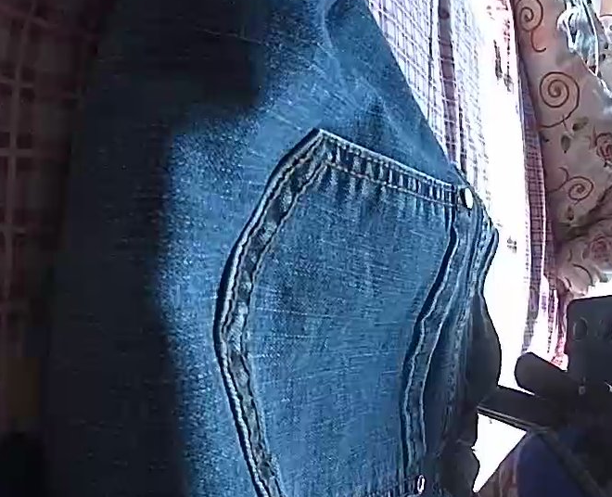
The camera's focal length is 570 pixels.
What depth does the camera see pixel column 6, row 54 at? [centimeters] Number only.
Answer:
9.9
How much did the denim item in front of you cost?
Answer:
I can't tell from the photo.
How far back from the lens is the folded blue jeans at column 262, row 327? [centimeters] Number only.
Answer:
11.6
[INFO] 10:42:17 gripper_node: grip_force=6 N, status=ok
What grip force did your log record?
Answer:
The log recorded a grip force of 6 N.
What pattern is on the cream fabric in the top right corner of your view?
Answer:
Reddish swirls and flowers.
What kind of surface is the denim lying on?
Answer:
A checked cloth, perhaps a bedsheet.
